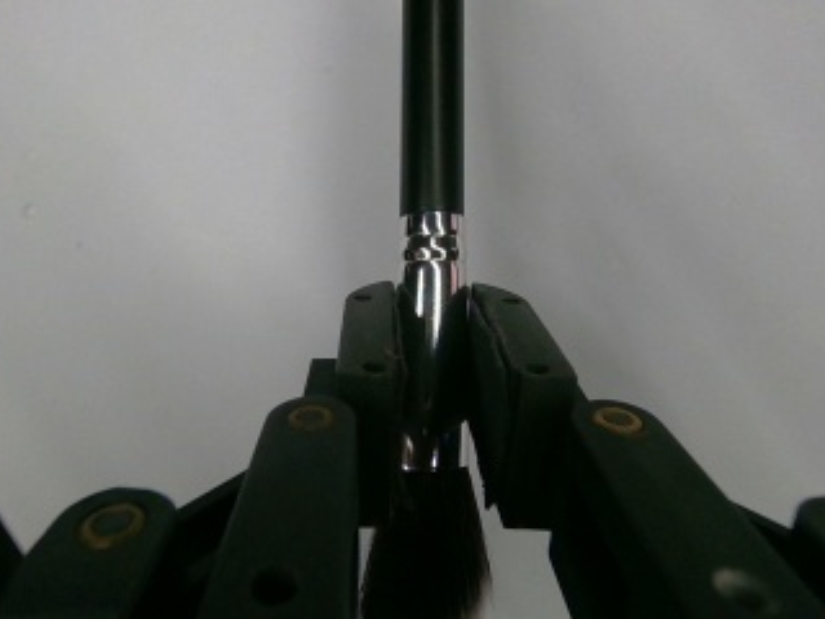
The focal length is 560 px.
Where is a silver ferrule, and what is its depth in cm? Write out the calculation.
Position in the image: (431, 279)
Opposite edges: (431, 212), (431, 468)
Apparent span = 468 - 212 = 256 px
Physical span ≈ 3.8 cm
Distance = focal length × physical span / apparent span = 560 × 3.8 / 256 = 8.3 cm
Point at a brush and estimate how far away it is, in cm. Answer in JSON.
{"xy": [426, 568], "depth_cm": 8.0}
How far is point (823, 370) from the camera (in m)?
0.135
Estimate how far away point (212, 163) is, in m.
0.148
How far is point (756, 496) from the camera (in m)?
0.137
